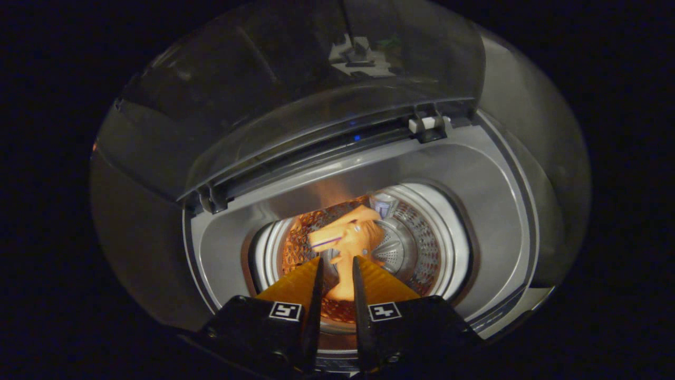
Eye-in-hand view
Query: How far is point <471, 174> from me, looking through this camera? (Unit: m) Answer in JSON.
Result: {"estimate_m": 0.132}
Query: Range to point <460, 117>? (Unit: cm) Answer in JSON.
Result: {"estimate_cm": 12.8}
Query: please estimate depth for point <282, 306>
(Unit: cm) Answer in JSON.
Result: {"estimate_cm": 6.1}
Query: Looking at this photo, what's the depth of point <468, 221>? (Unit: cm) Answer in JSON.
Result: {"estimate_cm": 14.1}
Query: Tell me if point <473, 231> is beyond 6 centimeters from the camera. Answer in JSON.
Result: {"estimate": true}
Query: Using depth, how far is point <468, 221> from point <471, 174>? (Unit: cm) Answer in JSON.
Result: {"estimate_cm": 5.7}
